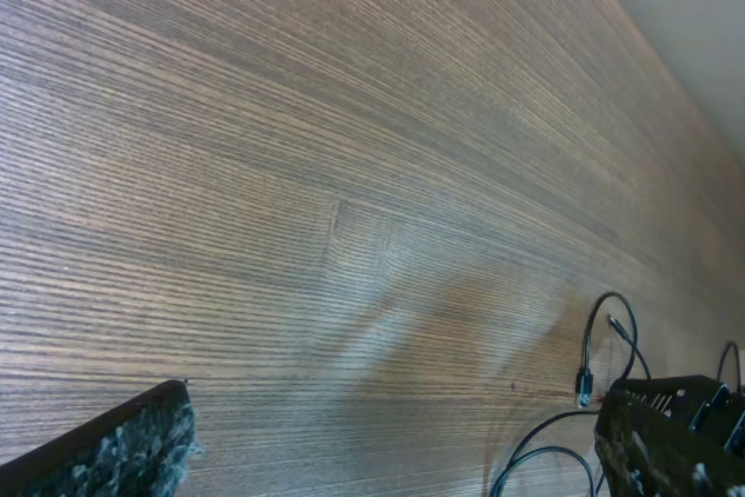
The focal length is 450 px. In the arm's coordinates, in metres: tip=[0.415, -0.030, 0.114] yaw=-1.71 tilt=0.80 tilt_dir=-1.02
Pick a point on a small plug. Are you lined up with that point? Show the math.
Small plug: pixel (585, 377)
Going straight down, the gripper lands at: (213, 328)
Offset right in the picture ~ 0.328 m
Offset up in the picture ~ -0.075 m
Picture right, in the arm's axes = (cos(yaw), sin(yaw)) = (cos(-1.71), sin(-1.71)) = (-0.139, -0.990)
Picture up, in the arm's axes = (-sin(yaw), cos(yaw)) = (0.990, -0.139)
Move = offset right * picture right + offset up * picture up = 0.328 * (-0.139, -0.990) + (-0.075) * (0.990, -0.139) = (-0.120, -0.314) m
New position = tip + move = (0.415, -0.030) + (-0.120, -0.314) = (0.295, -0.344) m
Distance to move = sqrt((-0.120)**2 + (-0.314)**2) = 0.336 m
Lined up (within 0.02 m)? 0.336 >= 0.02, so no
